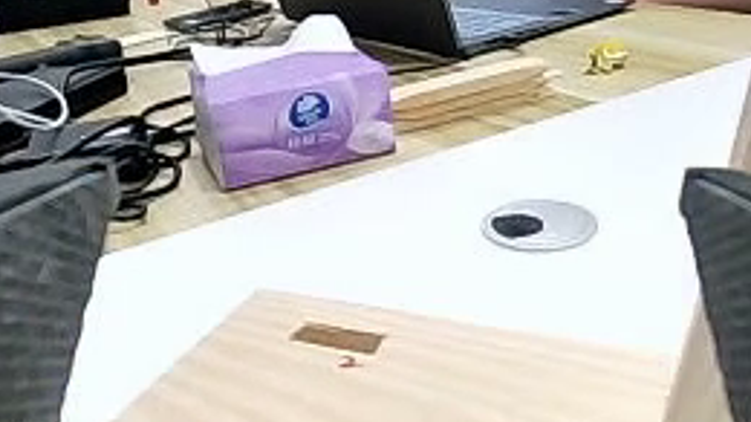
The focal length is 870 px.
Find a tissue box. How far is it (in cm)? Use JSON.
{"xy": [293, 111], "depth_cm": 56.6}
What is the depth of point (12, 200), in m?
0.078
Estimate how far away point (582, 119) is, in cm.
63.8
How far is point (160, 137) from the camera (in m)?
0.666
